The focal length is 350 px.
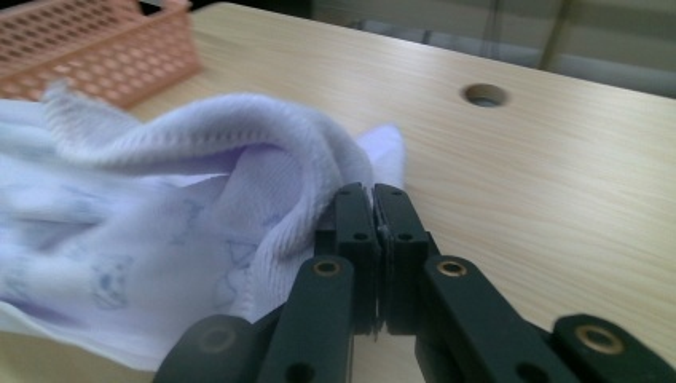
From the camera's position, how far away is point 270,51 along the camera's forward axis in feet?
1.609

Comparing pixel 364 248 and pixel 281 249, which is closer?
pixel 364 248

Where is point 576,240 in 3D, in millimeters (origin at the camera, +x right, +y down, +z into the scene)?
(168, 35, 242)

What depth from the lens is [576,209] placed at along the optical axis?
0.853 ft

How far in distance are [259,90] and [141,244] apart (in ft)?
1.011

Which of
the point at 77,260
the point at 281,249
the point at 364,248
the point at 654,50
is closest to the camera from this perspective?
the point at 364,248

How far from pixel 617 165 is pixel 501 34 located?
1.216 m

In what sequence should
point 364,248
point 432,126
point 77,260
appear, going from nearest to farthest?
point 364,248 < point 77,260 < point 432,126

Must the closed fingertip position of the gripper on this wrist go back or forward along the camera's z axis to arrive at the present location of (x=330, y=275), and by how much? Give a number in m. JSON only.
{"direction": "back", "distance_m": 0.045}

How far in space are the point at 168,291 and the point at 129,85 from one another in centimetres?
34.9

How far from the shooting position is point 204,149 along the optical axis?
12.8cm

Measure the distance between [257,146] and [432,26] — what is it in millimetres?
1477

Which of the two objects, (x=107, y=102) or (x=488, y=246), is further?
(x=107, y=102)

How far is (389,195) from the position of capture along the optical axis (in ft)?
0.375

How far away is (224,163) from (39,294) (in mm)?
90

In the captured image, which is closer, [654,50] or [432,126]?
[432,126]

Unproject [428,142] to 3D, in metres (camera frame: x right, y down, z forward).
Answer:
(0.085, -0.045, 0.327)

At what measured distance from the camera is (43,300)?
0.140 meters

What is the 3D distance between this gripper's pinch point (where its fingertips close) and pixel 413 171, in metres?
0.199

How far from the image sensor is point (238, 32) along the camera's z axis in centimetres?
55.0

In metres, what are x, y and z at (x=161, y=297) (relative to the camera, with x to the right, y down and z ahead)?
(-0.073, 0.044, 0.143)

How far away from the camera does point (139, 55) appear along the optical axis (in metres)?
0.396

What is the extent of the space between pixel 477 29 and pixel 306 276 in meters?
1.509

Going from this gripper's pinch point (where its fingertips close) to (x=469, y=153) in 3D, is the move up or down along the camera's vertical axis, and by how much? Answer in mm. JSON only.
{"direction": "up", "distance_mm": 40}

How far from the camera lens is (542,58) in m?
1.277

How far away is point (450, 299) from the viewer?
0.061 meters

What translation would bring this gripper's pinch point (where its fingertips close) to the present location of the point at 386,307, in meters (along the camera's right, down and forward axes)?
(0.003, 0.022, -0.028)
